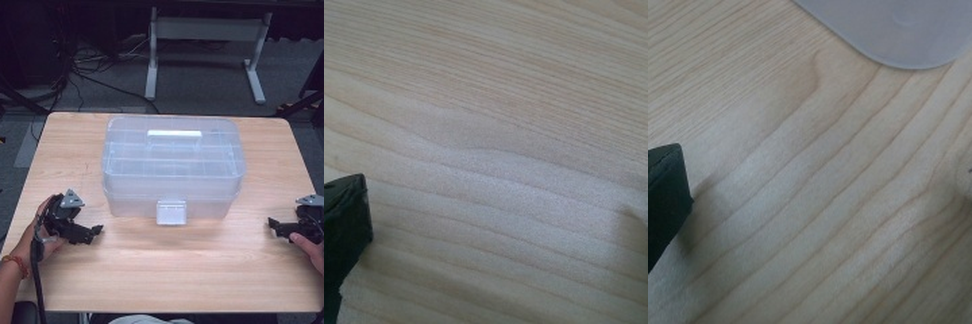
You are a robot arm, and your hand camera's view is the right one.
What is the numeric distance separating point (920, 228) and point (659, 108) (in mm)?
104

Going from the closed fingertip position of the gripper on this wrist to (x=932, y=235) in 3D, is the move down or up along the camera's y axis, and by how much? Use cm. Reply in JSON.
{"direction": "down", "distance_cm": 2.2}

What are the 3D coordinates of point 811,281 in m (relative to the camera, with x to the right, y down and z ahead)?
(0.001, 0.037, 0.089)

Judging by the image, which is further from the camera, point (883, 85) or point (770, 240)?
point (883, 85)

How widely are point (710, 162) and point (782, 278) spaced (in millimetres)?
47

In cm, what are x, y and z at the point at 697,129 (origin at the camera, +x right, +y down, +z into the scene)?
(-4.2, -1.2, 10.9)

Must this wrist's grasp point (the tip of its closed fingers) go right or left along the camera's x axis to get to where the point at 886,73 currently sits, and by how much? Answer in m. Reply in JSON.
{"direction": "right", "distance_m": 0.020}

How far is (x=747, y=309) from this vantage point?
8.7 centimetres

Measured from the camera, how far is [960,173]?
0.335 feet

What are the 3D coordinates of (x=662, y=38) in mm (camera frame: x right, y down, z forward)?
(-63, -53, 125)

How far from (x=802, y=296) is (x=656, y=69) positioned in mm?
103

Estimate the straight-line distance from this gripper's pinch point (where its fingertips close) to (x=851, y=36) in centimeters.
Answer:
5.7

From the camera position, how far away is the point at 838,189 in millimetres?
100

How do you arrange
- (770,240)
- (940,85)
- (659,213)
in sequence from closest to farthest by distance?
(659,213) < (770,240) < (940,85)

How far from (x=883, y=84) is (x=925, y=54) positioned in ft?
0.076

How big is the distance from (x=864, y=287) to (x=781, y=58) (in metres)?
0.091

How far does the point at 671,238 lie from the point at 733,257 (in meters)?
0.022

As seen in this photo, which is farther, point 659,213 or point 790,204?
point 790,204

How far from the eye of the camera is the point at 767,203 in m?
0.098

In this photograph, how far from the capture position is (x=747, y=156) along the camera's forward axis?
0.105 metres

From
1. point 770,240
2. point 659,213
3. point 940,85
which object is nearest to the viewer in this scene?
point 659,213

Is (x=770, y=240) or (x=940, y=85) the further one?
(x=940, y=85)

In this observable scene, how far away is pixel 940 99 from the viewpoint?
11.3 centimetres

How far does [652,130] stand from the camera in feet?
0.356

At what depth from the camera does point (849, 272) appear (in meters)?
0.090

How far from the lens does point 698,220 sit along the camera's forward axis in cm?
9.6

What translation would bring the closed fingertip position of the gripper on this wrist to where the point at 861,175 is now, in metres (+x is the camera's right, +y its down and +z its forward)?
(0.007, 0.002, -0.010)
